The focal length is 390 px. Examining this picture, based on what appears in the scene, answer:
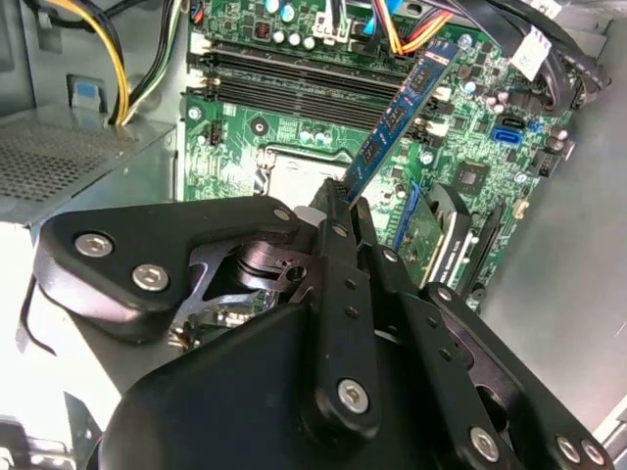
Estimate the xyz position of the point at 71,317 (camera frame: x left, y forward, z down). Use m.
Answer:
(0.044, 0.070, 0.016)

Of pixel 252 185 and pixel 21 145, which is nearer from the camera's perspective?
pixel 21 145

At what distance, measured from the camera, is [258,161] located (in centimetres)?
26.7

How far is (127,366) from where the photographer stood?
68mm

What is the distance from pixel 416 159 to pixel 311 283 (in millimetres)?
188

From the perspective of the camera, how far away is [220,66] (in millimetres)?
233

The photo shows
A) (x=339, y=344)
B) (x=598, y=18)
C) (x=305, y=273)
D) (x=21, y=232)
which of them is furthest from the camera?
(x=598, y=18)

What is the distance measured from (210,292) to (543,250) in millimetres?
238

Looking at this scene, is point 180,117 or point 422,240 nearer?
point 422,240

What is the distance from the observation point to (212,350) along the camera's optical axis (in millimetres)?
70

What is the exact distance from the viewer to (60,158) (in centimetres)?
19.4

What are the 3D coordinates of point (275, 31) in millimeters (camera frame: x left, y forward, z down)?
(21, 223, -116)

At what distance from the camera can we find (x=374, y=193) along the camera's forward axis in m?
0.28

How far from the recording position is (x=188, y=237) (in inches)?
3.48

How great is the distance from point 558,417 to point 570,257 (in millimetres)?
176

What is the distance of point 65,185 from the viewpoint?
170mm

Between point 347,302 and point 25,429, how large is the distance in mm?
204

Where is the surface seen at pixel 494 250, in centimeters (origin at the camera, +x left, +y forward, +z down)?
(-13.8, 29.3, 1.4)

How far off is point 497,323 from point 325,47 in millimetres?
235

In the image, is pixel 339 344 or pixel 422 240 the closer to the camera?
pixel 339 344

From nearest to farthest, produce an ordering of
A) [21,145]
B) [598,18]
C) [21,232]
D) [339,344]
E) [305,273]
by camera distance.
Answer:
[339,344], [305,273], [21,232], [21,145], [598,18]

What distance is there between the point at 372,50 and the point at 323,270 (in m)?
0.16

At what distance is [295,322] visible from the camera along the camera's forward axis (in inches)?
3.36
